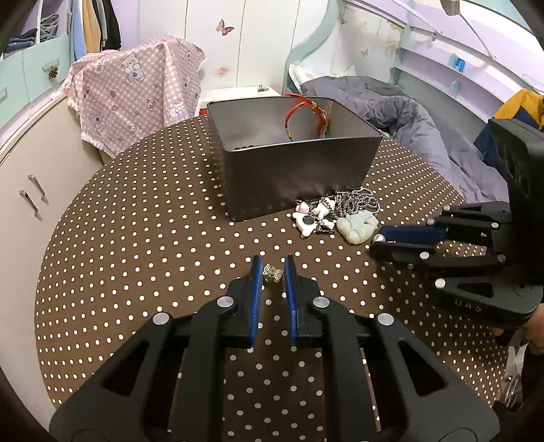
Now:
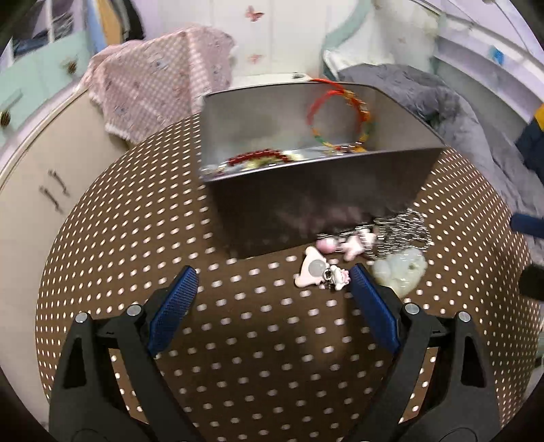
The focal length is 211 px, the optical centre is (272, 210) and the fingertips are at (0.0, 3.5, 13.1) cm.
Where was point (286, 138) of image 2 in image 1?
[265, 139]
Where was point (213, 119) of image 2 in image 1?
[216, 122]
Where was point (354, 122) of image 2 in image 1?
[316, 126]
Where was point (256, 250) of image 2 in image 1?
[249, 215]
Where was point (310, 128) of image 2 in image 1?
[286, 130]
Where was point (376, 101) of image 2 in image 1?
[332, 109]
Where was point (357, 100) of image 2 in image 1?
[319, 109]
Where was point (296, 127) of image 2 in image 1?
[273, 130]
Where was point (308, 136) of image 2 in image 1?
[281, 137]
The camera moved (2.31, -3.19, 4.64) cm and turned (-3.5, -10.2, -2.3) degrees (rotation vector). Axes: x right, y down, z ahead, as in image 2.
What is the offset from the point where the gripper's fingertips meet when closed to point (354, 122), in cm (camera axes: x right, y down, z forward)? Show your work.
In image 1: (316, 126)
Lens distortion: too large to triangulate
Depth ≈ 17.8 cm
Right of the camera ≈ 7.8 cm
Down from the camera ≈ -8.4 cm
From the fingertips = (right, down, depth) - fingertips = (7.8, -8.4, 17.8) - (0.0, 3.5, 13.1) = (7.8, -11.9, 4.7) cm
Would the fingertips close on that exact spot? no
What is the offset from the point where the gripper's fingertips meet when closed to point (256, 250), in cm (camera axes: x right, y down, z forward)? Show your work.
In image 1: (249, 215)
Lens distortion: small
Without the rotation = (249, 215) rotated by (3.5, 10.2, 2.3) degrees = (287, 202)
Parallax in y = 202 - 250 = -48 px
Pixels from centre = 202 - 210 = -8 px
Depth = (focal length · move down - pixels from centre · move ahead) / parallax = (211 · (-3.19) - (-8) · 4.64) / (-48) = (-673.09 - (-37.12)) / (-48) = -635.97 / (-48) = 13.2 cm
Right of the camera = (x - centre x) · depth / focal length = (256 - 272) · 13.2 / 211 = -1.0 cm
Down from the camera = (y - centre y) · depth / focal length = (250 - 210) · 13.2 / 211 = 2.5 cm
From the fingertips = (right, down, depth) - fingertips = (-1.0, 2.5, 13.2) - (0.0, 3.5, 13.1) = (-1.0, -1.0, 0.1) cm
Would the fingertips close on that exact spot? yes
